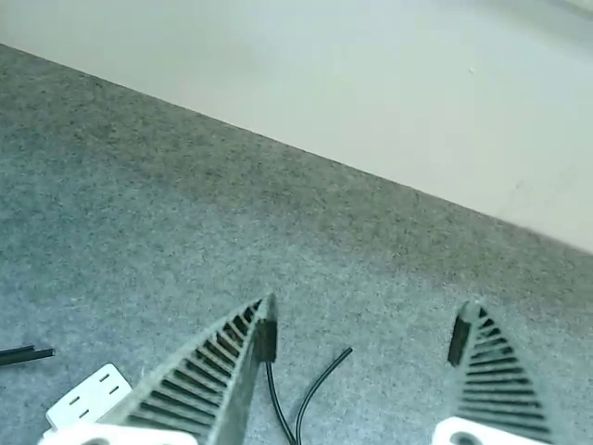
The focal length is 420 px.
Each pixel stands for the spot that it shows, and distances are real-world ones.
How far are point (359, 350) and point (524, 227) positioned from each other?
235 mm

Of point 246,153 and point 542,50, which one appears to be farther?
point 246,153

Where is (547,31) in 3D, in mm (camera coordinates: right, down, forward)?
(163, -130, 285)

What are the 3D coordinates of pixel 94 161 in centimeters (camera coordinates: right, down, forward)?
(-19.5, -5.6, 38.3)

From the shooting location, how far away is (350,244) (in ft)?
1.294

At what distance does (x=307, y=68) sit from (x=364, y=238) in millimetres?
163

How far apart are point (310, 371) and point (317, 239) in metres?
0.116

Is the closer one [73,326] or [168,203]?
[73,326]

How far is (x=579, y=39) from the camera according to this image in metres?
0.283

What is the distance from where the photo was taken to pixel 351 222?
0.405 m

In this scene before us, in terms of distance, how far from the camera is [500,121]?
1.166 ft

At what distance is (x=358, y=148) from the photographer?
424 millimetres

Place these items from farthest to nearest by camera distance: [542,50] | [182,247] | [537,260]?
1. [537,260]
2. [182,247]
3. [542,50]

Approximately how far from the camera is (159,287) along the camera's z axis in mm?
344

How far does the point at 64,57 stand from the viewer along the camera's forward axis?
42.6 centimetres

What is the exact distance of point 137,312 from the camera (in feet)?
1.089

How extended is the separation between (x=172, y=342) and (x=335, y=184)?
211mm
